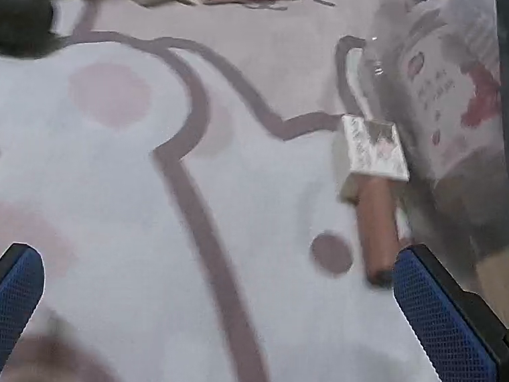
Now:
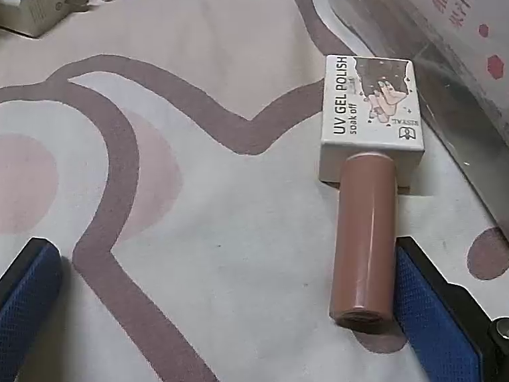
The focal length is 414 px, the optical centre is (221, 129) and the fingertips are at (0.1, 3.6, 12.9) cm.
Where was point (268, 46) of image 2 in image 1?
[308, 82]
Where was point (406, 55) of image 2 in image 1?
[391, 120]
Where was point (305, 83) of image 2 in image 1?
[325, 112]
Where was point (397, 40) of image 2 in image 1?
[389, 109]
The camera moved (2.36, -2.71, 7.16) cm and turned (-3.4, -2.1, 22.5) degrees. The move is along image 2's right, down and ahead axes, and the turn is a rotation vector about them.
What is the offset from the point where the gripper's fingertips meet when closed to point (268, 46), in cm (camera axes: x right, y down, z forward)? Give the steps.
Match in image 1: (308, 82)
Lens distortion: small
With the camera's turn undone = (308, 82) rotated by (3.4, 2.1, -22.5) degrees = (295, 24)
Shift in x = 295 - 268 = 27 px
Pixels from centre = 295 - 221 = 74 px
Depth = (focal length * move right - pixels from centre * move ahead) / shift = (414 * 2.36 - 74 * 7.16) / 27 = (977.04 - 529.84) / 27 = 447.2 / 27 = 16.6 cm
Right of the camera = (x - centre x) * depth / focal length = (268 - 221) * 16.6 / 414 = 1.9 cm
Down from the camera = (y - centre y) * depth / focal length = (46 - 129) * 16.6 / 414 = -3.3 cm
From the fingertips = (right, down, depth) - fingertips = (1.9, -3.3, 16.6) - (0.1, 3.6, 12.9) = (1.8, -6.9, 3.7) cm
Between the fingers? no
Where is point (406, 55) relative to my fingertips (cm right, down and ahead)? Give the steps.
Match in image 1: (391, 120)
Lens distortion: noticeable, but triangulation still works here
With the camera's turn undone = (391, 120) rotated by (3.4, 2.1, -22.5) degrees = (388, 27)
Shift in y = 27 - 55 = -28 px
Pixels from centre = 27 - 129 = -102 px
Depth = (focal length * move down - pixels from centre * move ahead) / shift = (414 * (-2.71) - (-102) * 7.16) / (-28) = (-1121.94 - (-730.32)) / (-28) = -391.62 / (-28) = 14.0 cm
Right of the camera ≈ 6.7 cm
Down from the camera ≈ -2.7 cm
From the fingertips = (right, down, depth) - fingertips = (6.7, -2.7, 14.0) - (0.1, 3.6, 12.9) = (6.6, -6.3, 1.1) cm
Between the fingers? no
